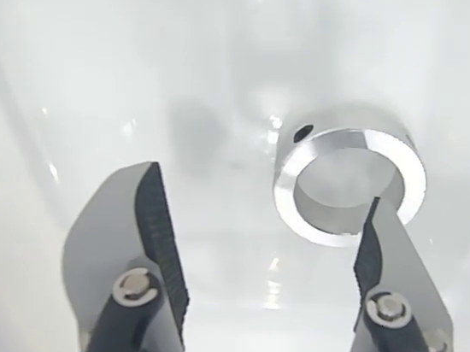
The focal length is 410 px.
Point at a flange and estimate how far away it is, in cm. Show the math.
Pixel: (342, 156)
Edges: (274, 199), (415, 149)
Size in pixels = sqrt((415 - 274)**2 + (199 - 149)**2) = 150 px
True size ~ 4.9 cm
Depth = focal length * true size / size in pixels = 410 * 4.9 / 150 = 13.4 cm
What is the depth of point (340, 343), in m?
0.214
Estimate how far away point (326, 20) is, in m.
0.115
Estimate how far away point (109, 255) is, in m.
0.090
